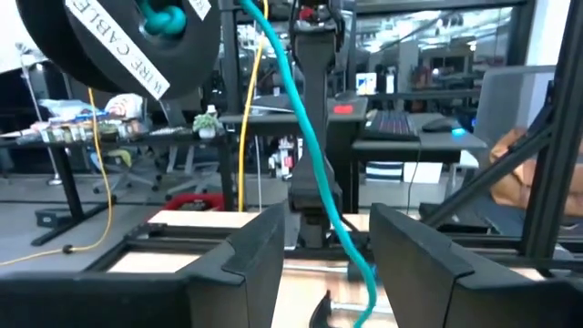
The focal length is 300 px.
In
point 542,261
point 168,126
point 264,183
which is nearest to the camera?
point 542,261

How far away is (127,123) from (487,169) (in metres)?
2.178

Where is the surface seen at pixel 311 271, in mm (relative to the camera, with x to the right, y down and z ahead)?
(30, 175, 492)

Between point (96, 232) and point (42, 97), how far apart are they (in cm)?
212.6

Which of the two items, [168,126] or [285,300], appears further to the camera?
[168,126]

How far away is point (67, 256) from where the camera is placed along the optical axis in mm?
2027

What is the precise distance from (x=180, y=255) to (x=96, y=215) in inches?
103.88

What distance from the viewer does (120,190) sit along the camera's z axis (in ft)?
10.416

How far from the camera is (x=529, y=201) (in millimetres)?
467

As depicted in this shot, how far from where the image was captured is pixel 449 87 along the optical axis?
10.939 feet

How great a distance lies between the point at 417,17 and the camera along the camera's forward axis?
3195mm

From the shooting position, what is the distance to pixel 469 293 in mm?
52

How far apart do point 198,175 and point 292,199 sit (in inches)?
102.17

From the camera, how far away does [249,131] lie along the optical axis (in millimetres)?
945

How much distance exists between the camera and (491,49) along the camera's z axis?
10.452ft

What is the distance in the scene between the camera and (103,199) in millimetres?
2985

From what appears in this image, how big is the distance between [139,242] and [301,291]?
34.0 centimetres

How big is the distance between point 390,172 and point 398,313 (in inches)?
121.71

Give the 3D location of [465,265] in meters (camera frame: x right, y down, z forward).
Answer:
(0.035, 0.020, 0.061)

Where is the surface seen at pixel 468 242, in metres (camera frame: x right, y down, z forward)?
(0.313, 0.136, 0.525)

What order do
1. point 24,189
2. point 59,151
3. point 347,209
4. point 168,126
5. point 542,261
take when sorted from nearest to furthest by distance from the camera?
point 542,261, point 347,209, point 168,126, point 59,151, point 24,189

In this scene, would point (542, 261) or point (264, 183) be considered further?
point (264, 183)

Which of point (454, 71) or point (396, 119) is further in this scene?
point (454, 71)
